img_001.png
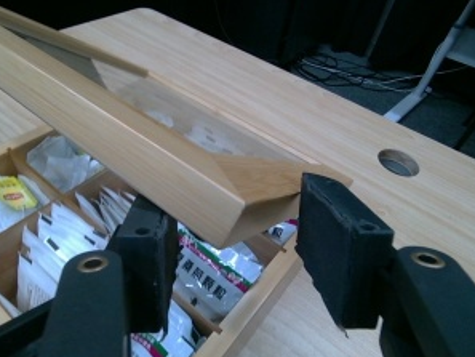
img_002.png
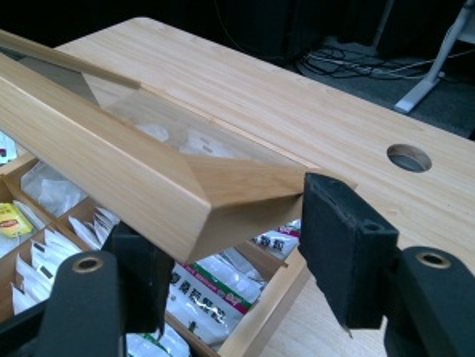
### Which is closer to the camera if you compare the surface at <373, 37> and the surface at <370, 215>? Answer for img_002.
the surface at <370, 215>

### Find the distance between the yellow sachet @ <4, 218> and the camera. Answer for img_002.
around 9.3 inches

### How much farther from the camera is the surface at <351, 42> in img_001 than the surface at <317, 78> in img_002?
14.6 inches

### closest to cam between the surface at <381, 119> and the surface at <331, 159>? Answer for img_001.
the surface at <331, 159>

